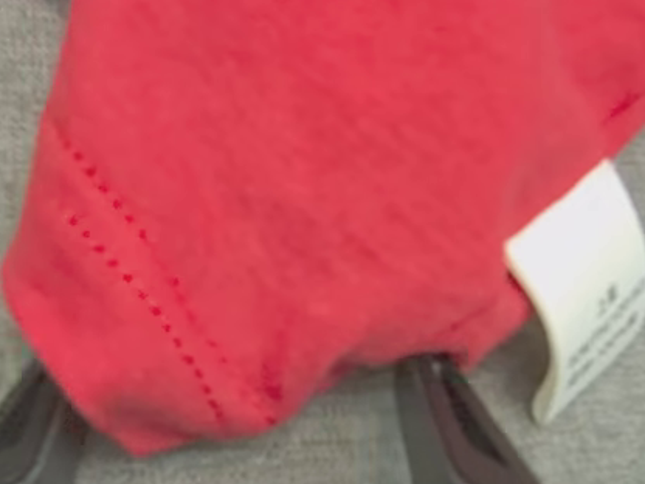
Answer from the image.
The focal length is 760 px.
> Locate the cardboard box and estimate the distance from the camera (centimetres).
no cardboard box in view
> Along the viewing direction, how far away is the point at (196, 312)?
8 cm
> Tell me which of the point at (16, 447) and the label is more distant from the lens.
the label
